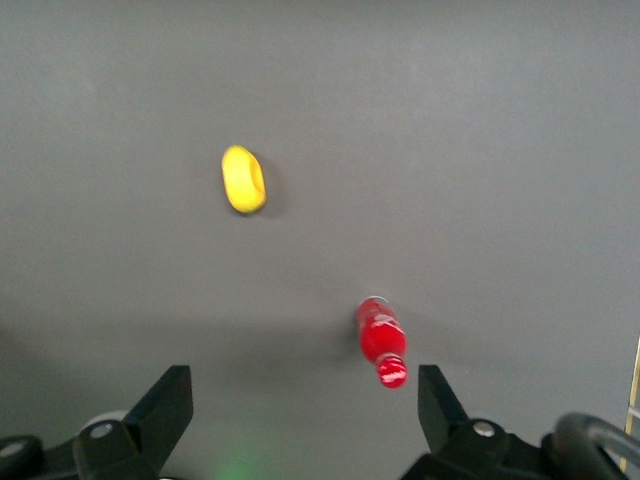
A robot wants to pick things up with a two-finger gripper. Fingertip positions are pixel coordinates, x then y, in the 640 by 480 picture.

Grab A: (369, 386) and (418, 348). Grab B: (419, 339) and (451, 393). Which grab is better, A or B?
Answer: A

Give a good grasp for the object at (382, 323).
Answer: [[352, 355], [418, 378]]

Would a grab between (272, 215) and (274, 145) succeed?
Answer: No

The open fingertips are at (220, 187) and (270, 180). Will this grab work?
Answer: Yes

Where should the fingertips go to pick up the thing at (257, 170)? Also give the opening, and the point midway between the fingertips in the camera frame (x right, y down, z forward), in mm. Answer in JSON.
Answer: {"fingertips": [[222, 183], [268, 175]], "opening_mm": 61, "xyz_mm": [-103, -79, 499]}

